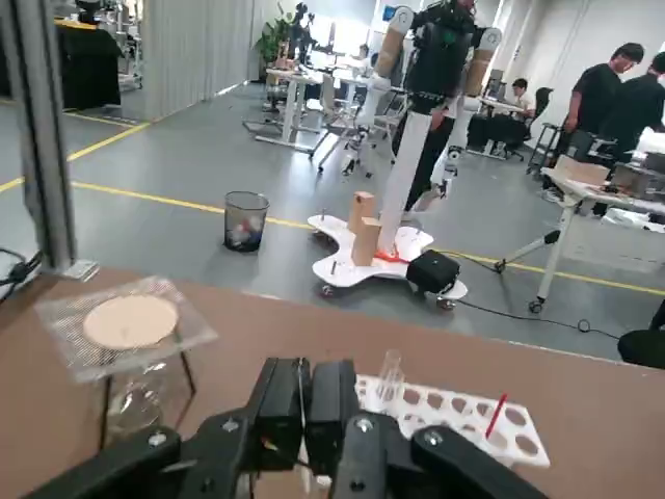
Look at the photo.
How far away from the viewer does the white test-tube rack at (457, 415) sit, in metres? 0.413m
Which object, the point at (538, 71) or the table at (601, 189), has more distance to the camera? The point at (538, 71)
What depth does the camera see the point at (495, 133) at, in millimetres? 6114mm
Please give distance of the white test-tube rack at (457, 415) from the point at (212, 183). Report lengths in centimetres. 298.2cm
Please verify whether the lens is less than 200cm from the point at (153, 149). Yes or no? No
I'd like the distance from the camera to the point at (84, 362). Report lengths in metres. 0.336m
